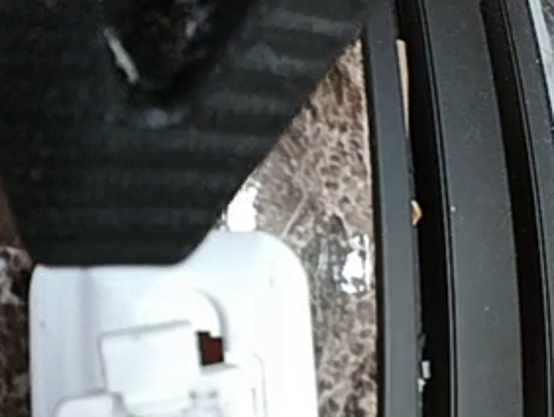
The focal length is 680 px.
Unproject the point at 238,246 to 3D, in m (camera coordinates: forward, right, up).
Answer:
(0.116, -0.007, -0.007)

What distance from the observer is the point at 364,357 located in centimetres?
13.8

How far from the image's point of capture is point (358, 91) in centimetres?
15.6

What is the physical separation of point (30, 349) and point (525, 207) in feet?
0.398

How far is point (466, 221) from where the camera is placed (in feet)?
0.510

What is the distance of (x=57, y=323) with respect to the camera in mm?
105

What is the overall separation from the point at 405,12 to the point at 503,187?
0.052m

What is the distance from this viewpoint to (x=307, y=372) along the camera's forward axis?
0.116 metres

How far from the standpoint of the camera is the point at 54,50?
0.041 m

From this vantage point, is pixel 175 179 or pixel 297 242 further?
pixel 297 242

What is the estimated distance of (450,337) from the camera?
0.477 ft

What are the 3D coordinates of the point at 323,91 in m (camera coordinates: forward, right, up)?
(0.153, 0.011, 0.027)

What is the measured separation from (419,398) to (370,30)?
0.088 metres

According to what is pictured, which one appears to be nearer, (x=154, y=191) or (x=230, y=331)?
(x=154, y=191)

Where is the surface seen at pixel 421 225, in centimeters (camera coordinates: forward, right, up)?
(15.4, 3.3, -0.4)

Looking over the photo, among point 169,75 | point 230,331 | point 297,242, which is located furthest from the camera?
point 297,242

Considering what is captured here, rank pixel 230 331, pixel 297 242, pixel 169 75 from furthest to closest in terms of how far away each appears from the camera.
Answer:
pixel 297 242, pixel 230 331, pixel 169 75

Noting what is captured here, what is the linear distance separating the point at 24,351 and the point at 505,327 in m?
0.106

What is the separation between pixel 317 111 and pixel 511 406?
3.19 inches

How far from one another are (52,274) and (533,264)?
0.114 metres

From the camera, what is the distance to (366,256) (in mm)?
144

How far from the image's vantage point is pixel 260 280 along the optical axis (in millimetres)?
115
